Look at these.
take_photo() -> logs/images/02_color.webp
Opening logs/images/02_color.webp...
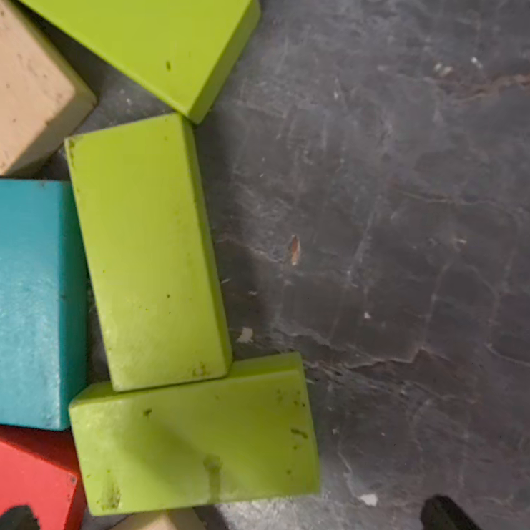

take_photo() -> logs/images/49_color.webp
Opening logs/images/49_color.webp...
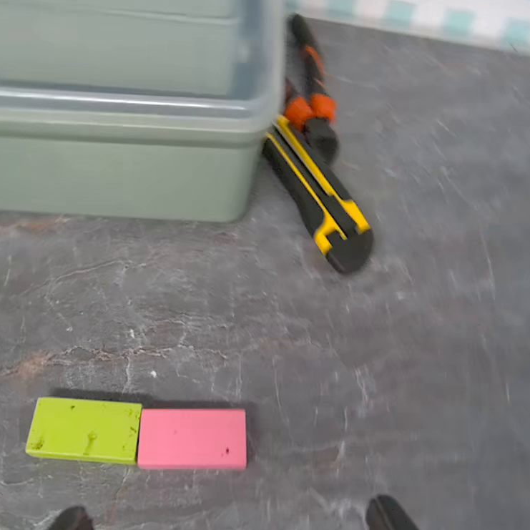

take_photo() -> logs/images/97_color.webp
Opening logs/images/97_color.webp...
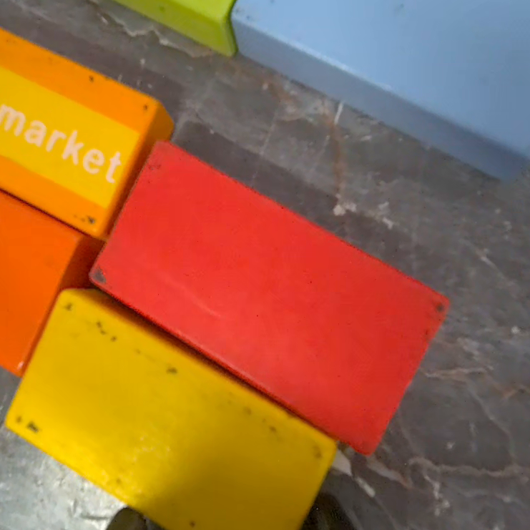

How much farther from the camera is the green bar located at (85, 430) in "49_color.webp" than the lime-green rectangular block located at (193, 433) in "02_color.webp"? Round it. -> 15 cm
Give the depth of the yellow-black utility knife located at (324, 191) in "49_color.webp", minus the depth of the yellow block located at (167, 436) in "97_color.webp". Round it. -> 26 cm
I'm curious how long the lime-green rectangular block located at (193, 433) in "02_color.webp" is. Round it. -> 6 cm
